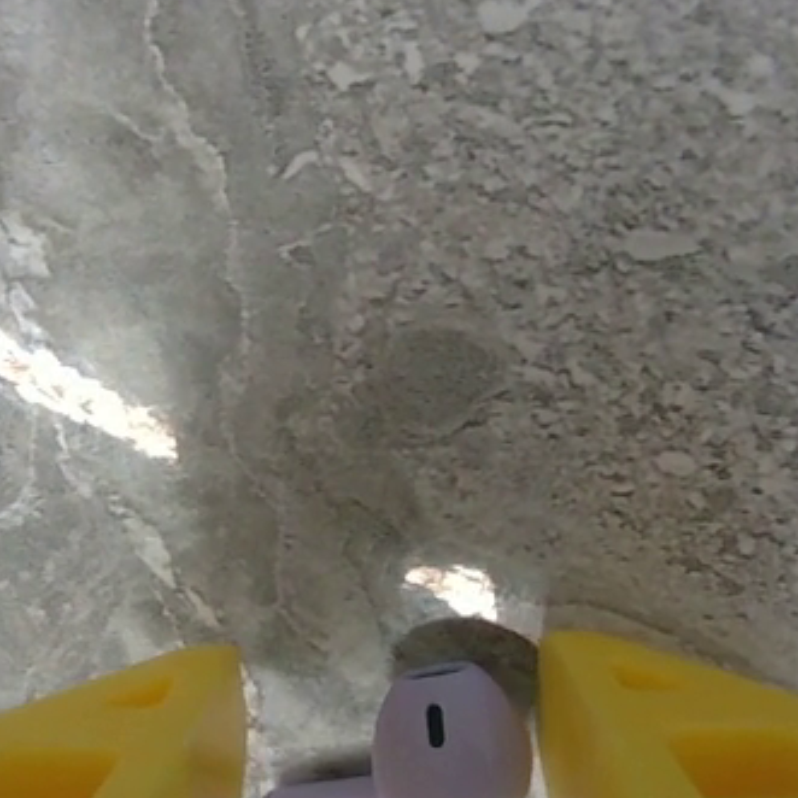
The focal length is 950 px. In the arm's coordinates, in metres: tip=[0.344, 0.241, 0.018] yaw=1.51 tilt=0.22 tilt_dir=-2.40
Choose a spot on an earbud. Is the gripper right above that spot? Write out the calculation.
Earbud: pixel (449, 782)
Where the gripper would land: (390, 680)
Gap right in the picture ≈ 0.006 m
Gap up in the picture ≈ -0.006 m
Picture right, in the arm's axes = (cos(yaw), sin(yaw)) = (cos(1.51), sin(1.51)) = (0.061, 0.998)
Picture up, in the arm's axes = (-sin(yaw), cos(yaw)) = (-0.998, 0.061)
Move = gap right * picture right + gap up * picture up = 0.006 * (0.061, 0.998) + (-0.006) * (-0.998, 0.061) = (0.006, 0.006) m
Target = tip + move = (0.344, 0.241) + (0.006, 0.006) = (0.350, 0.247) m
Length of the move = sqrt(0.006^2 + 0.006^2) = 0.008 m
Lined up (within 0.02 m)? 0.008 < 0.02, so yes
